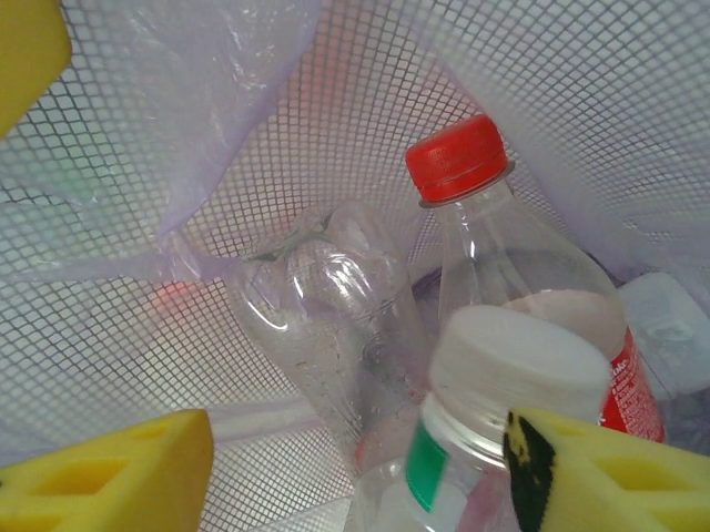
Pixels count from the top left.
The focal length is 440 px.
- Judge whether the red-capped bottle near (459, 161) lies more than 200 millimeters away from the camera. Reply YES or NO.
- NO.
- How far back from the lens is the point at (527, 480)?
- 82 millimeters.
